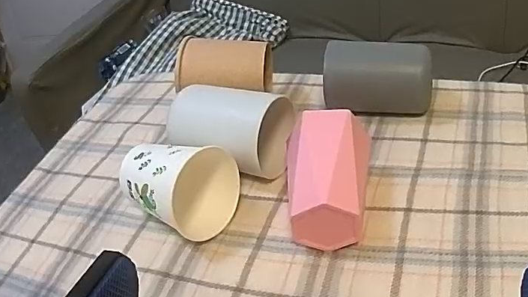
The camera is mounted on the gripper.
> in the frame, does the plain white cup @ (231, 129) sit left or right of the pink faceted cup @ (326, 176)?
left
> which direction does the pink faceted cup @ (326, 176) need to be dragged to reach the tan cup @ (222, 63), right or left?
left
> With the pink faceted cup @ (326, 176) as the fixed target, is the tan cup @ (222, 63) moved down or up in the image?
down
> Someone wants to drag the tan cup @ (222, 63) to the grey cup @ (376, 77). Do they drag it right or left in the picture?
right
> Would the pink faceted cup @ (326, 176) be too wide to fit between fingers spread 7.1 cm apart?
no
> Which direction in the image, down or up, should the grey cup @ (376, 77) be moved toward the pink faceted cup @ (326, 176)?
down
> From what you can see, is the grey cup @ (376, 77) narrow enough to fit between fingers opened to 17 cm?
yes
